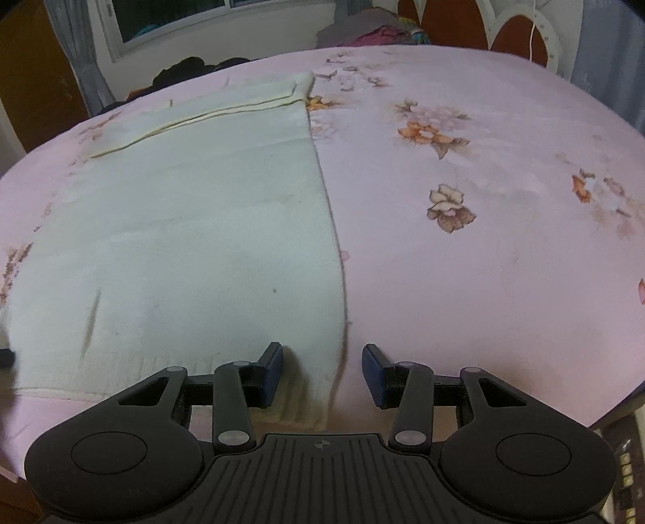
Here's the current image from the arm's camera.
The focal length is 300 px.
* **the point at <489, 187> z-depth:** 23.6 cm
* **the point at <426, 37> to the point at <335, 399> straight line:** 172.0 cm
* **the point at <75, 351> range from camera:** 16.2 cm
* **the point at <426, 37> distance from viewpoint:** 111.6 cm
